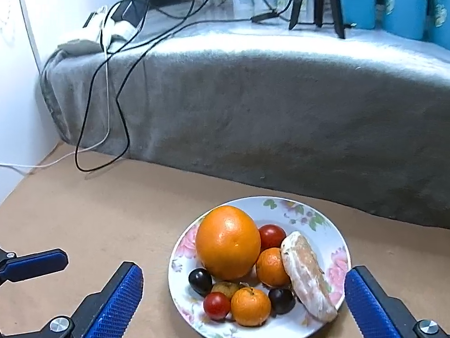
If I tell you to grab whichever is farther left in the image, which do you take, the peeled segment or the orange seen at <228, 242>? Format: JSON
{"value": "the orange"}
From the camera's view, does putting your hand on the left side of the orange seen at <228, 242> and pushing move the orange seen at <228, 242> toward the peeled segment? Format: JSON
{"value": "yes"}
